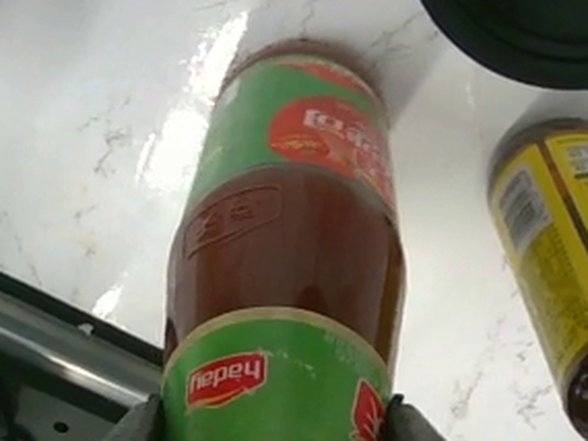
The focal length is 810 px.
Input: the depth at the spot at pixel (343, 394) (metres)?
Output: 0.127 metres
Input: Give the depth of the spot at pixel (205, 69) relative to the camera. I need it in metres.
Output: 0.251 metres
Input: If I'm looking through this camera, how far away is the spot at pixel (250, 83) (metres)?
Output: 0.217 metres
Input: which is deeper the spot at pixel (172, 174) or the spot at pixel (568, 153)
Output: the spot at pixel (172, 174)
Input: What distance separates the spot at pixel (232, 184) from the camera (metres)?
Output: 0.167 metres
